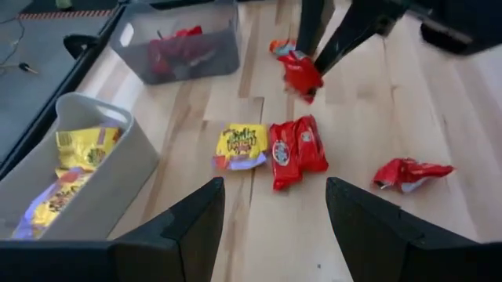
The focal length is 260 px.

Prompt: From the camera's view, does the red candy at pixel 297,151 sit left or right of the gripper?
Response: Right

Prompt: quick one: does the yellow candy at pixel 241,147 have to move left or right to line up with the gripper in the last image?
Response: Right

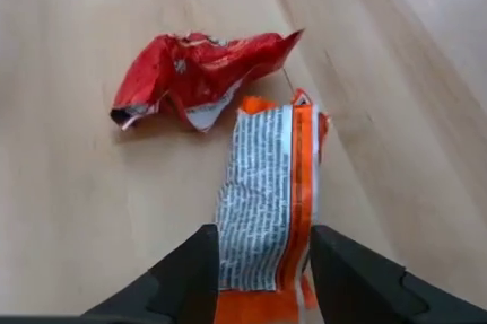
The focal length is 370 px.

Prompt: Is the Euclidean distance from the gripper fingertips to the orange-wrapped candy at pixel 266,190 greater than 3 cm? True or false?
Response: False

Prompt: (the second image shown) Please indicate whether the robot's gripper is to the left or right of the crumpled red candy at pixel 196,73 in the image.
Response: Right

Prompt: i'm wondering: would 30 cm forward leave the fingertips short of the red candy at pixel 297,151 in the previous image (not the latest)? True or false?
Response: False

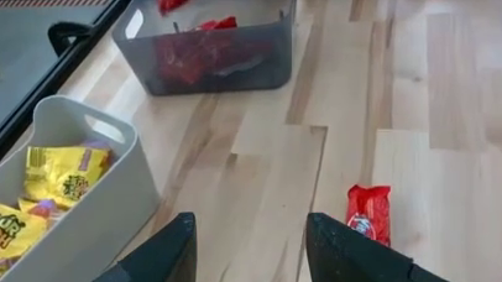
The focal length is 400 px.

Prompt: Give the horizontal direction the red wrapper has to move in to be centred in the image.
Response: Left

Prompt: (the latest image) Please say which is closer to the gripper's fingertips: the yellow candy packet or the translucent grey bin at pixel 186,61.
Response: The yellow candy packet

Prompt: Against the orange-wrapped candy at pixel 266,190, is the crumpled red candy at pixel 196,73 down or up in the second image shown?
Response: Up

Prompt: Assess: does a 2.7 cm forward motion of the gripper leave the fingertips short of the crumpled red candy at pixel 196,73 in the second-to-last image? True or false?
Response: True

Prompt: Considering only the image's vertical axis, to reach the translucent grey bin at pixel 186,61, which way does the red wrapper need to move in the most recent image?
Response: Up

